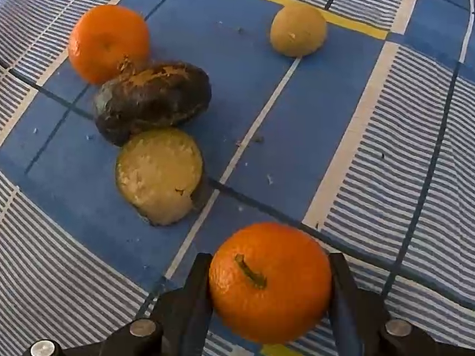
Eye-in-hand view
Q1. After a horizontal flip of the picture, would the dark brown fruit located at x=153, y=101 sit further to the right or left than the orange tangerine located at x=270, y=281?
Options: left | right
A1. right

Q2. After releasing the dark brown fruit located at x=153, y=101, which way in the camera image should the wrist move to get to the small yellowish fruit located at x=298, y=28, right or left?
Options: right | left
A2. right

